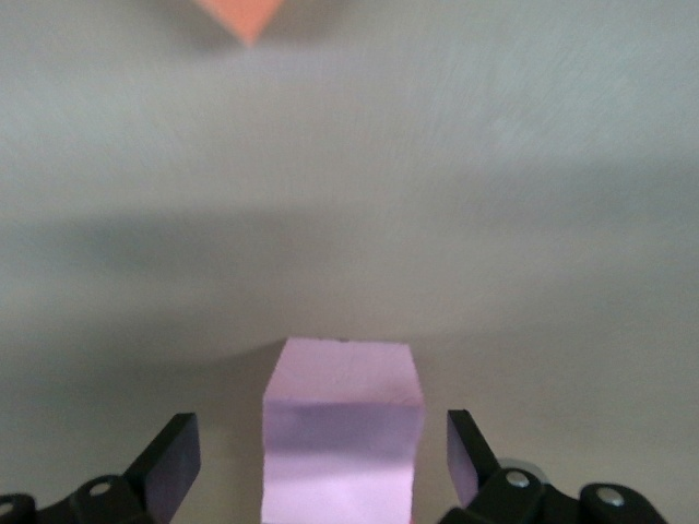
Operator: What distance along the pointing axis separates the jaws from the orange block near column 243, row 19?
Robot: About 1.9 centimetres, forward only.
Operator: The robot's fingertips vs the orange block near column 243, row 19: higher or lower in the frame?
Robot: The robot's fingertips are lower in the frame.
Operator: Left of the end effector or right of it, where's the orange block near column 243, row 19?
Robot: Hmm, left.
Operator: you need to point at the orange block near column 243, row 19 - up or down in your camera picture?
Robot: Up, in the camera frame.
